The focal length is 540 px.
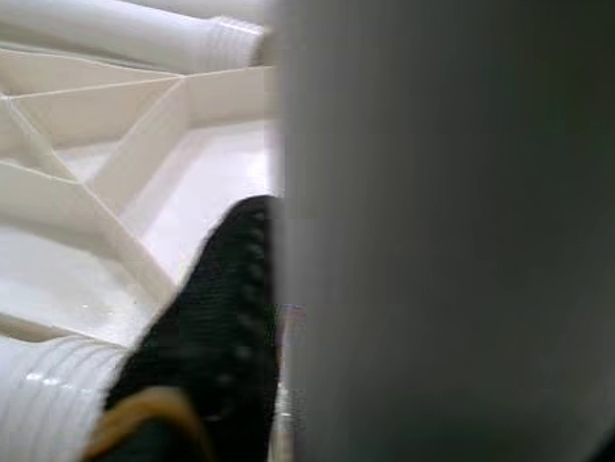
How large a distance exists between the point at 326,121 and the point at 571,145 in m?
0.020

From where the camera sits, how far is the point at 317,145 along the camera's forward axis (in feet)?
0.159

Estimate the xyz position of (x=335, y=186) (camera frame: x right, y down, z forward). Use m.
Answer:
(0.003, -0.004, 0.050)

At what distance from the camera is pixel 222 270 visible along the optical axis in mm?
69

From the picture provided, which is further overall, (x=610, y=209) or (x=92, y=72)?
(x=92, y=72)

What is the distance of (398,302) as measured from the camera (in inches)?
2.13

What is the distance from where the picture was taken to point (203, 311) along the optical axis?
0.063 meters

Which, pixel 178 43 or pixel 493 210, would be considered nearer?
pixel 493 210

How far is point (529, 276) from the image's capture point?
1.89 inches

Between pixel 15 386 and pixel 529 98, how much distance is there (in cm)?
16.4

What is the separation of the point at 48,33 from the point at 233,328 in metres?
0.364

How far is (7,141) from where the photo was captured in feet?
0.949

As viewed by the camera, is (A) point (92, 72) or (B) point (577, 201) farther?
(A) point (92, 72)

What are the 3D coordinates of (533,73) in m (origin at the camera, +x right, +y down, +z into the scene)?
(0.016, -0.011, 0.037)

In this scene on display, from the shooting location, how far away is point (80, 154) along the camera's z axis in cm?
28.3

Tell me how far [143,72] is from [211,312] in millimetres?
275

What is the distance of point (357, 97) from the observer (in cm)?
4.3

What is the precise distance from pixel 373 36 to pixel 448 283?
2.4cm

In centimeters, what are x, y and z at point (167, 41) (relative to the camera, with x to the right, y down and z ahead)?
(-8.3, -11.3, 32.3)

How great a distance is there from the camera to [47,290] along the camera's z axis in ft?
0.782
